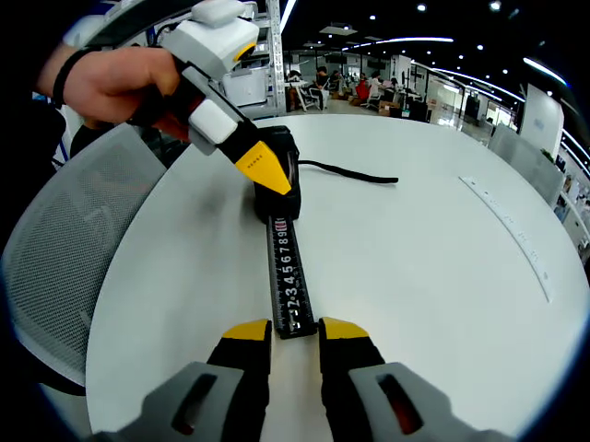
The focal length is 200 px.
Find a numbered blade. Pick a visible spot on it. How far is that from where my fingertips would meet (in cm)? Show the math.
Where the fingertips would meet: pixel (304, 316), depth ~ 12.5 cm
Numbered blade: pixel (291, 306), depth ~ 11.7 cm
Ahead = object depth - fingertip depth = 11.7 - 12.5 = -0.8 cm
Right of the fingertips ~ -0.8 cm
Down from the fingertips ~ -1.2 cm
Total distance = sqrt(ahead**2 + right**2 + down**2) = sqrt((-0.8)**2 + (-0.8)**2 + (-1.2)**2) = 1.6 cm
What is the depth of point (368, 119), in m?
0.550
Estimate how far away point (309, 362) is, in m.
0.107
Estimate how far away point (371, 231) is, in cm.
18.9
